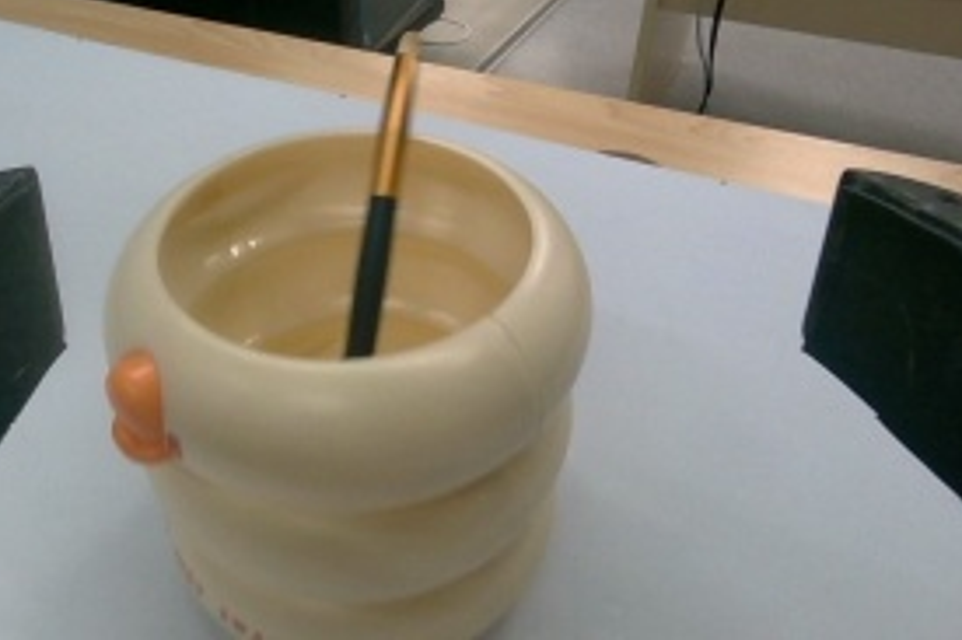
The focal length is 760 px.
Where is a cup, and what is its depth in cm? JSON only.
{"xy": [351, 473], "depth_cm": 13.2}
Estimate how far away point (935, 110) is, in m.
1.798
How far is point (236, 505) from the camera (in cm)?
14.6
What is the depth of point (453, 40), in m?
2.188
